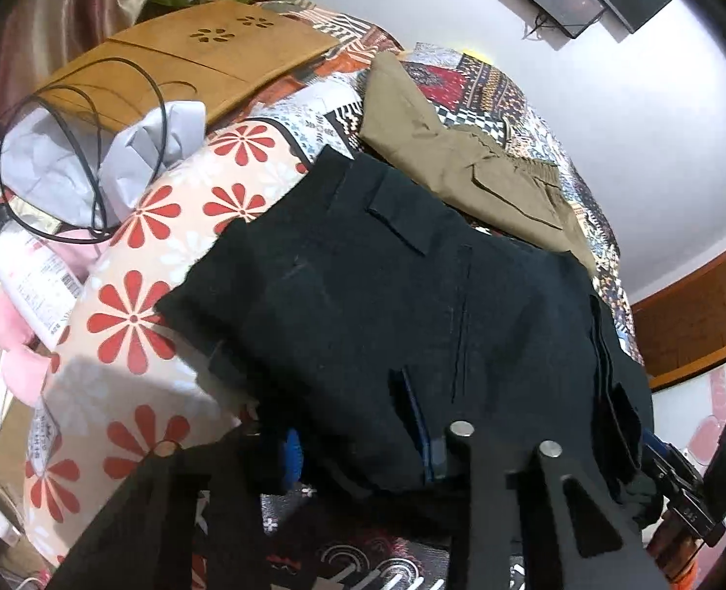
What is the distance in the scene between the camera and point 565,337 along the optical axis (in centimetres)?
16.4

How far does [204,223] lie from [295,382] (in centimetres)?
8.7

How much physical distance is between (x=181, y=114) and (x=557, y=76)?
1542 millimetres

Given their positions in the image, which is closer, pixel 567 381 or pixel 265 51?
pixel 567 381

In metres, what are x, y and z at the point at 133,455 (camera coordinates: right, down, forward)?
(-0.078, 0.055, 0.069)

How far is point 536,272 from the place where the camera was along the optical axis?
188 mm

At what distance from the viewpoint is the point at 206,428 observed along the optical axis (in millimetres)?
90

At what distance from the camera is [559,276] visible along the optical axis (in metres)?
0.203

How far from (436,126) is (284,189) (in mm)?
227

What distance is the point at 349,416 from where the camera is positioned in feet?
0.288

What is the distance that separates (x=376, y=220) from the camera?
0.513 feet

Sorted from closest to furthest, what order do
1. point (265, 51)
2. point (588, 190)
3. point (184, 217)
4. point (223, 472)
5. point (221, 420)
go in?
point (223, 472) < point (221, 420) < point (184, 217) < point (265, 51) < point (588, 190)

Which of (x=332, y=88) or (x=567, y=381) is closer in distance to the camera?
(x=567, y=381)

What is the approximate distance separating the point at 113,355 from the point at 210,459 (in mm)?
56

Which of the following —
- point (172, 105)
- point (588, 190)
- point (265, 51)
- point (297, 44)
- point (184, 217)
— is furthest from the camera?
point (588, 190)

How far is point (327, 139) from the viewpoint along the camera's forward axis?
0.640 ft

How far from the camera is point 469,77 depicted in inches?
18.81

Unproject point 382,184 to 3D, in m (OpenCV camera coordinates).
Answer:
(0.012, -0.066, 0.169)

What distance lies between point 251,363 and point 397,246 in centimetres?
9.5

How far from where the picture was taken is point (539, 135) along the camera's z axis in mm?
542

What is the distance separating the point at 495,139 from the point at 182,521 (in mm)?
517

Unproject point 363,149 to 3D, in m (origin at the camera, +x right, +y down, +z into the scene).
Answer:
(0.001, -0.122, 0.231)
